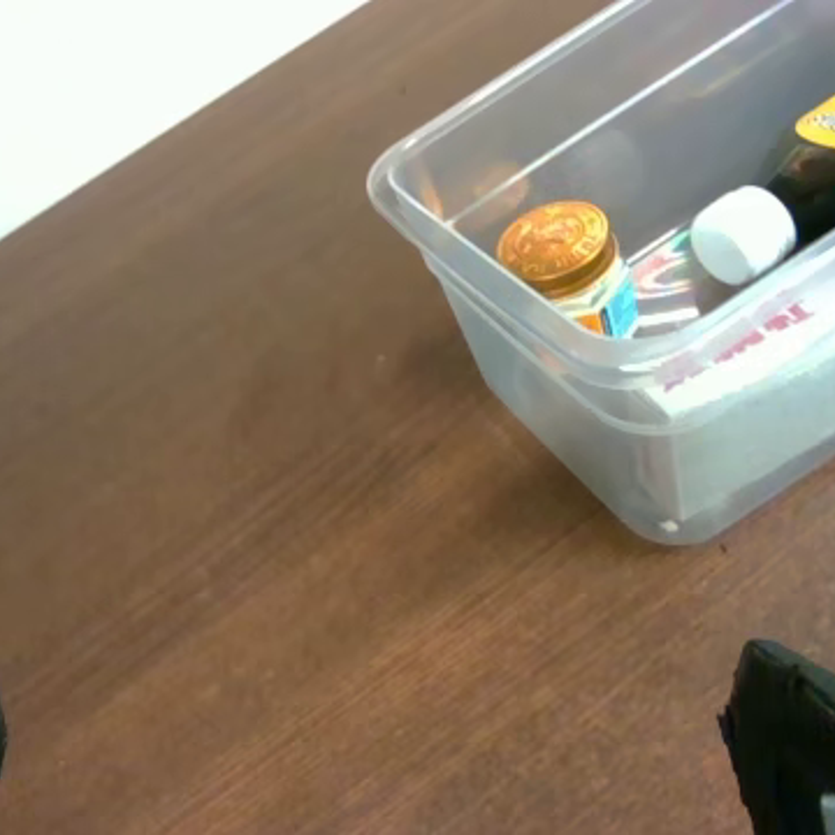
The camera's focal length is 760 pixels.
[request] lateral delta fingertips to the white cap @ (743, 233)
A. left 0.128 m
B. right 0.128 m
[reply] B.
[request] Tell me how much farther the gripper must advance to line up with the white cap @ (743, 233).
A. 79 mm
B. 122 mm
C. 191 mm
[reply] C.
